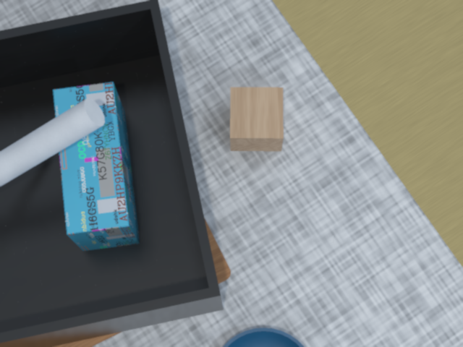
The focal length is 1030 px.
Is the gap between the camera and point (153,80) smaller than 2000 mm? Yes.
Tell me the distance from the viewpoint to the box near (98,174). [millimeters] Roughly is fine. It's about 873 mm away.
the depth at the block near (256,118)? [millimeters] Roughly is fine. Roughly 933 mm from the viewpoint.
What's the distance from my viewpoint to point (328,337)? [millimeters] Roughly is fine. It's about 936 mm away.
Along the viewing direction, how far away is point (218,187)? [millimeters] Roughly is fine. The camera is 968 mm from point (218,187).
